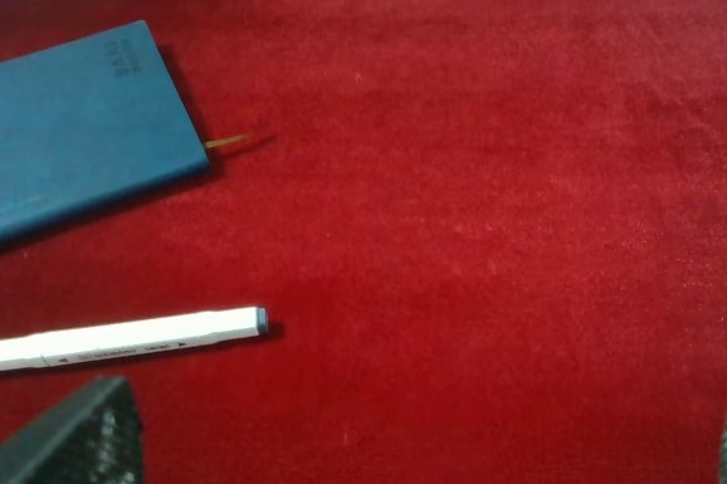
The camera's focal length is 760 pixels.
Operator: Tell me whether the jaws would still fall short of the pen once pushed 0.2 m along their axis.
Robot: yep
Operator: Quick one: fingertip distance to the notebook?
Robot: Estimated at 0.449 m.
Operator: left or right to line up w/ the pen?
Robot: Going by the photo, left.
